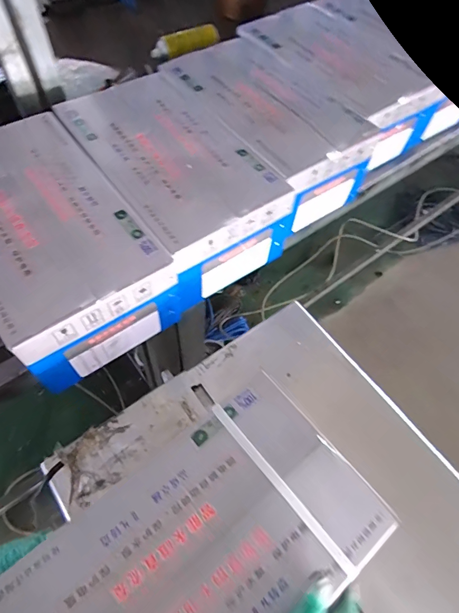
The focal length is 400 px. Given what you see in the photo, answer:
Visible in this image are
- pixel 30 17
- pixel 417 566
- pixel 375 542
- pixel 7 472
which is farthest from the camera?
pixel 7 472

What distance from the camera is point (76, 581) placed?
1.311 ft

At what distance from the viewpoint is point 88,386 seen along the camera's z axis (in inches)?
54.06

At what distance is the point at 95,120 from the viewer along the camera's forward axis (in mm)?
670

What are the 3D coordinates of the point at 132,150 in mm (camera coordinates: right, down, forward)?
(-159, -254, 648)

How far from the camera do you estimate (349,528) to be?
43.8cm

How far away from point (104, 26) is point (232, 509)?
1.264 m

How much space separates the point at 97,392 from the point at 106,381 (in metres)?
0.048

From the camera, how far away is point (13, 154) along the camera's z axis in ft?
2.028

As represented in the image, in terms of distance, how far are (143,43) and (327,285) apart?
99.3cm

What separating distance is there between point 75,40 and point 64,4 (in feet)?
0.340

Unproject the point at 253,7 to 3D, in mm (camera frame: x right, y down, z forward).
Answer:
(72, -894, 1189)

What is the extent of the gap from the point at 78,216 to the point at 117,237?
0.213 feet

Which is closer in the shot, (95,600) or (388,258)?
(95,600)

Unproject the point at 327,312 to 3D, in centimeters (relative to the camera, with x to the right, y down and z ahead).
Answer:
(40.8, 2.5, 165.7)

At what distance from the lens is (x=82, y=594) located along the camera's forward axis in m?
0.394

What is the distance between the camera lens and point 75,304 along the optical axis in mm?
493

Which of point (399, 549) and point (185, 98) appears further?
point (185, 98)

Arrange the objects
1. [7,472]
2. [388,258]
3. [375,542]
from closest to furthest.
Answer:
[375,542]
[7,472]
[388,258]

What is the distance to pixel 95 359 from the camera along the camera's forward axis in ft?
1.955

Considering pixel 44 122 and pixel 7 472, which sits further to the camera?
pixel 7 472

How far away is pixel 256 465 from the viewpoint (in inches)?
17.89

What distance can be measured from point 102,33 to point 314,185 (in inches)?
34.45
